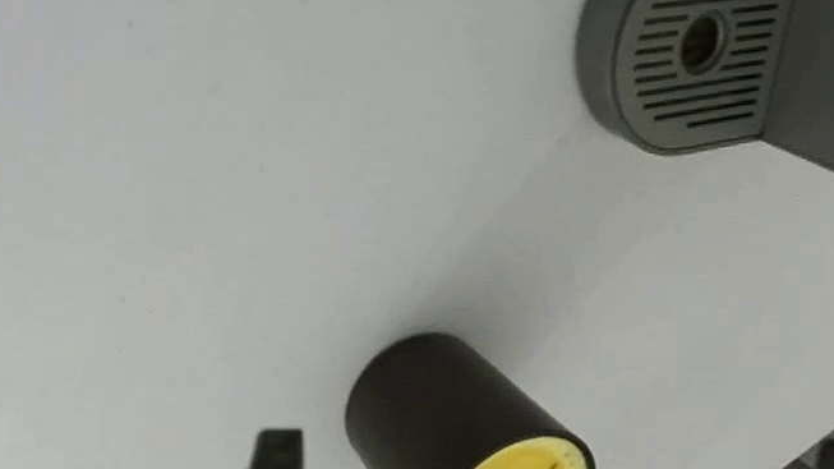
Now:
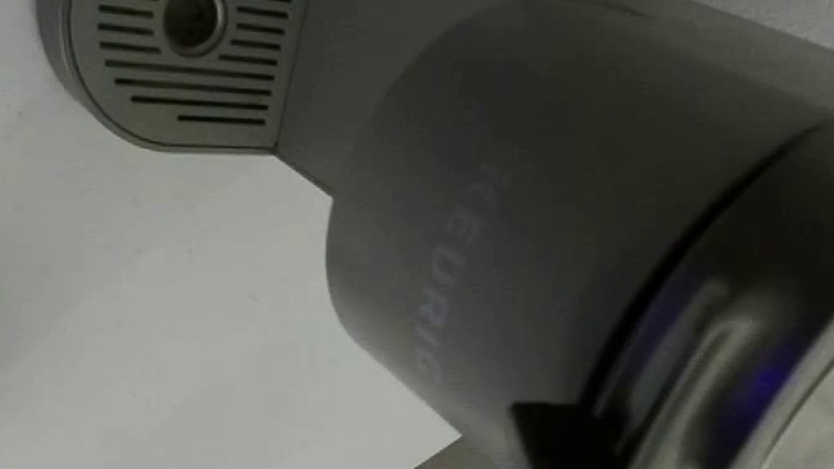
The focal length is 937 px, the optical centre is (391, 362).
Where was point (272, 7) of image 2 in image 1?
[762, 16]
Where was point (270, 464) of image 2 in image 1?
[730, 413]
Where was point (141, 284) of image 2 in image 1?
[635, 266]
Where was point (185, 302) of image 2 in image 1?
[668, 276]
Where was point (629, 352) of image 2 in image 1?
out of view
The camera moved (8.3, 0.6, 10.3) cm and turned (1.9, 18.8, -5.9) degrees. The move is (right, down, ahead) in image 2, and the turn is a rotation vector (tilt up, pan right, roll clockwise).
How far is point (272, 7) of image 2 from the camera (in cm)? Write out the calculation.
In image 1: (762, 16)
Lens distortion: small
Corrected for the turn = (762, 16) rotated by (-1.9, -18.8, 5.9) degrees = (464, 96)
Shift in x = 464 − 272 = 192 px
Pixels from centre = 464 − 391 = 73 px
Depth = (focal length × move right − pixels from centre × move ahead) / shift = (937 × 8.3 − 73 × 10.3) / 192 = (7777.1 − 751.9) / 192 = 7025.2 / 192 = 36.6 cm
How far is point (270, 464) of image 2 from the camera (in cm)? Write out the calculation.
In image 1: (730, 413)
Lens distortion: small
Corrected for the turn = (730, 413) rotated by (-1.9, -18.8, 5.9) degrees = (402, 458)
Shift in x = 402 − 270 = 132 px
Pixels from centre = 402 − 391 = 11 px
Depth = (focal length × move right − pixels from centre × move ahead) / shift = (937 × 8.3 − 11 × 10.3) / 132 = (7777.1 − 113.3) / 132 = 7663.8 / 132 = 58.1 cm
